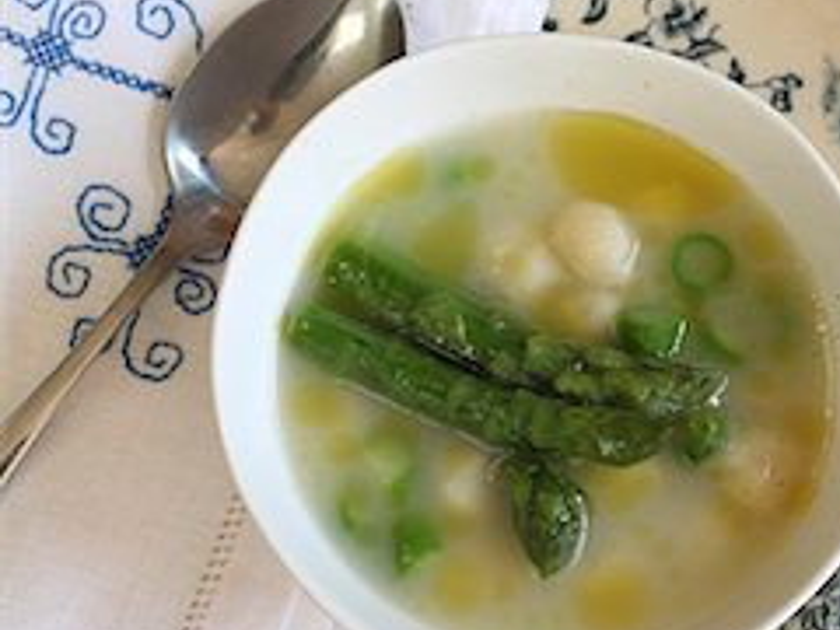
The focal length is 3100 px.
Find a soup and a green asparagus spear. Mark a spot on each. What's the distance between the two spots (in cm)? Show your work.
Soup: pixel (554, 379), depth ~ 66.2 cm
Green asparagus spear: pixel (505, 337), depth ~ 66.8 cm
Gap across the image ~ 1.4 cm
Depth gap = 66.8 - 66.2 = 0.6 cm
Total distance = sqrt(gap across the image**2 + depth gap**2) = sqrt(1.4**2 + 0.6**2) = 1.5 cm
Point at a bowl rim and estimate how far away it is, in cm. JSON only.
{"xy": [365, 593], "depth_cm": 64.6}
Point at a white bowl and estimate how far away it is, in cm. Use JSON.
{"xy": [481, 99], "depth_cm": 68.4}
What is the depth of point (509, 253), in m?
0.68
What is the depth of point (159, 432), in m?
0.68
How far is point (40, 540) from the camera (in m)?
0.67
